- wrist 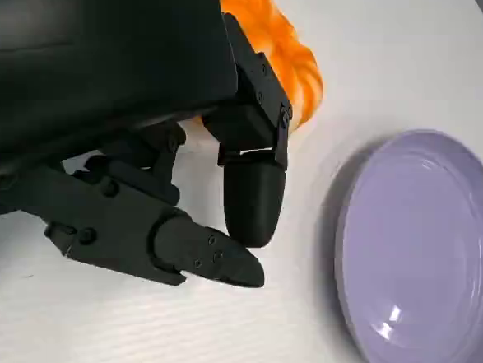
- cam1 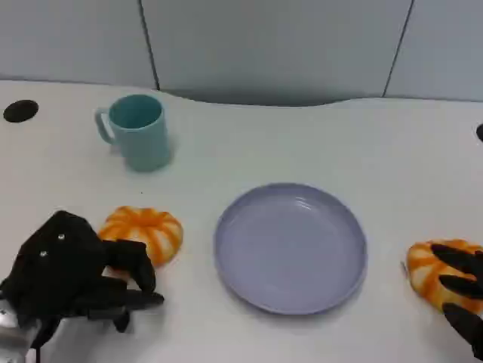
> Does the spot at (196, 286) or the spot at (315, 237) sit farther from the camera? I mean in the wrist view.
The spot at (315, 237) is the more distant one.
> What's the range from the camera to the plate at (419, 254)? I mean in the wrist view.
I'd estimate 26 cm.
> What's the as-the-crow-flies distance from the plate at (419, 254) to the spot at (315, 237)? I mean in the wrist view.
roughly 10 cm
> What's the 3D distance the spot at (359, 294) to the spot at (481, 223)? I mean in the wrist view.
About 16 cm apart.
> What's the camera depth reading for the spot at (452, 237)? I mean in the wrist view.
Its depth is about 28 cm.
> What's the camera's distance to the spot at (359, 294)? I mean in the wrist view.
Approximately 23 cm.
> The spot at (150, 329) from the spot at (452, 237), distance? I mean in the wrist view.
It's about 26 cm.
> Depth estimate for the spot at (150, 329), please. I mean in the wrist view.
Maybe 18 cm.
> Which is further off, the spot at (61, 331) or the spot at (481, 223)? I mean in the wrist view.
The spot at (481, 223) sits farther back.
